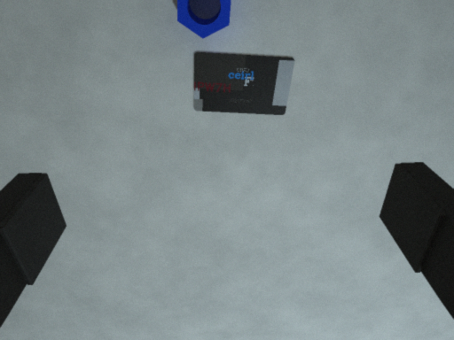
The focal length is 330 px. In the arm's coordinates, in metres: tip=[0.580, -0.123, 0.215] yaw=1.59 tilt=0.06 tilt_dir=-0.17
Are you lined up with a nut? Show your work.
Nut: at (203, 24)
Going straight down, the gripper lands at: (221, 40)
Offset right in the image ≈ -0.014 m
Offset up in the image ≈ 0.016 m
Image right, in the arm's axes = (cos(yaw), sin(yaw)) = (cos(1.59), sin(1.59)) = (-0.019, 1.000)
Image up, in the arm's axes = (-sin(yaw), cos(yaw)) = (-1.000, -0.019)
Move = offset right × image right + offset up × image up = -0.014 × (-0.019, 1.000) + 0.016 × (-1.000, -0.019) = (-0.016, -0.014) m
New position = tip + move = (0.580, -0.123) + (-0.016, -0.014) = (0.564, -0.137) m
Length of the move = √((-0.016)² + (-0.014)²) = 0.021 m
Lined up (within 0.02 m)? 0.021 ≥ 0.02, so no
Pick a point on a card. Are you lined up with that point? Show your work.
Card: at (242, 83)
Going straight down, the gripper lands at: (221, 40)
Offset right in the image ≈ 0.017 m
Offset up in the image ≈ -0.037 m
Image right, in the arm's axes = (cos(yaw), sin(yaw)) = (cos(1.59), sin(1.59)) = (-0.019, 1.000)
Image up, in the arm's axes = (-sin(yaw), cos(yaw)) = (-1.000, -0.019)
Move = offset right × image right + offset up × image up = 0.017 × (-0.019, 1.000) + (-0.037) × (-1.000, -0.019) = (0.037, 0.018) m
New position = tip + move = (0.580, -0.123) + (0.037, 0.018) = (0.617, -0.105) m
Length of the move = √(0.037² + 0.018²) = 0.041 m
Lined up (within 0.02 m)? 0.041 ≥ 0.02, so no
